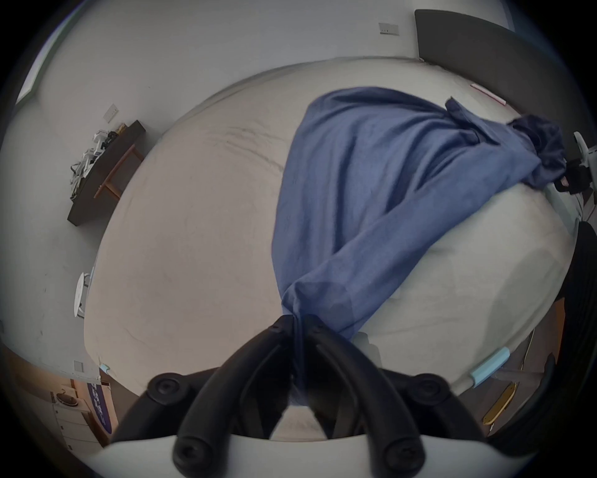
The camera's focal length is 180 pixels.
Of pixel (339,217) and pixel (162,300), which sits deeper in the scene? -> pixel (162,300)
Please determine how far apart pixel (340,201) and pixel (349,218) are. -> 2.1cm
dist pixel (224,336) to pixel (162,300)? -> 12.1cm
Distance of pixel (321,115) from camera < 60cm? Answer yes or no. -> yes
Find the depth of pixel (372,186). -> 16.5cm
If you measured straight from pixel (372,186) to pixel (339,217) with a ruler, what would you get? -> 5.1cm
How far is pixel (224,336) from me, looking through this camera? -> 14.8cm
